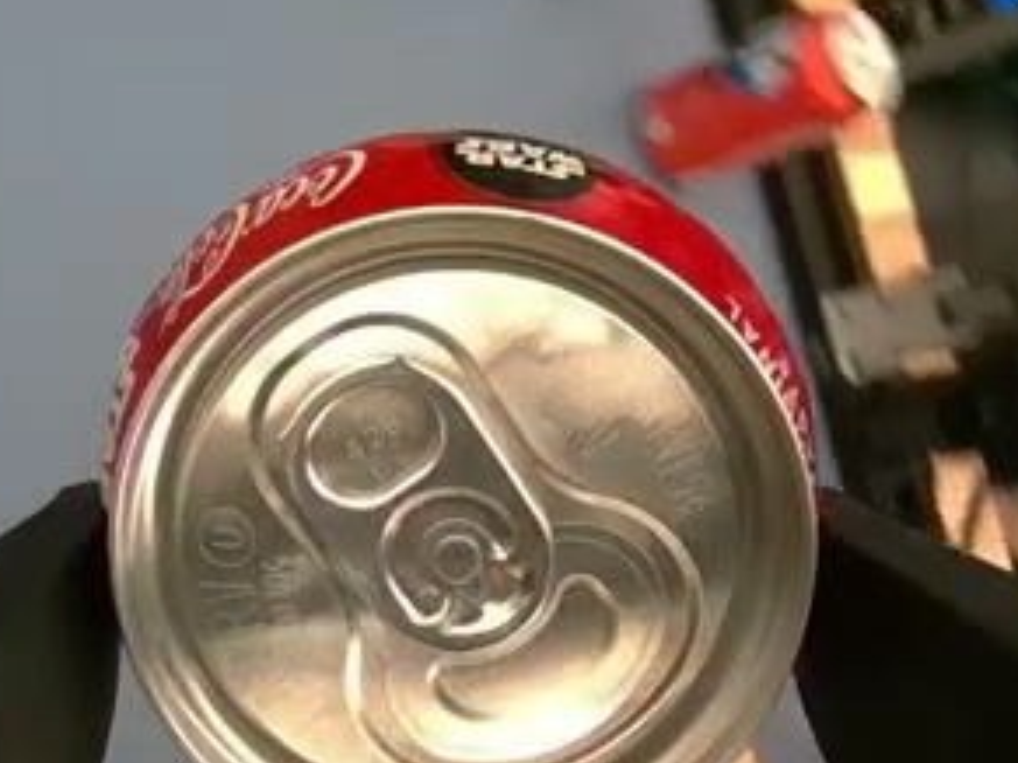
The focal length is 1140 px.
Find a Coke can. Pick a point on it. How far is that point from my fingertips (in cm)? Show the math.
Where the fingertips would meet: at (455, 541), depth: about 11.0 cm
Coke can: at (764, 103), depth: about 58.7 cm
Forward = object depth - fingertip depth = 58.7 - 11.0 = 47.7 cm
Right of the fingertips: about 20.5 cm
Down from the fingertips: about -14.4 cm
Distance = sqrt(forward^2 + right^2 + down^2) = sqrt(47.7^2 + 20.5^2 + (-14.4)^2) = 53.9 cm
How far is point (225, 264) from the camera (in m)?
0.091
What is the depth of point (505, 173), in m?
0.092
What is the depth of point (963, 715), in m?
0.078
